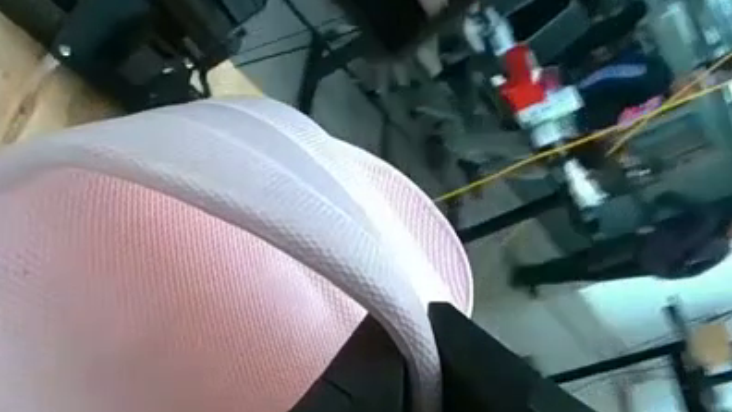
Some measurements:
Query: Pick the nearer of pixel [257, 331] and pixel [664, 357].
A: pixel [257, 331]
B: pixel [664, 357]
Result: A
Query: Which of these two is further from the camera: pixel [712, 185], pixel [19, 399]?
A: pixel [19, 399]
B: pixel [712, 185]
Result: B
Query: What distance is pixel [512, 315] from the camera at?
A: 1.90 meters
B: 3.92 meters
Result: B
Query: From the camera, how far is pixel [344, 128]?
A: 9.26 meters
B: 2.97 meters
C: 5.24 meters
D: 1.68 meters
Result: B
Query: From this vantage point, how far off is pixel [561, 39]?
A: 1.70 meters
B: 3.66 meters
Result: B
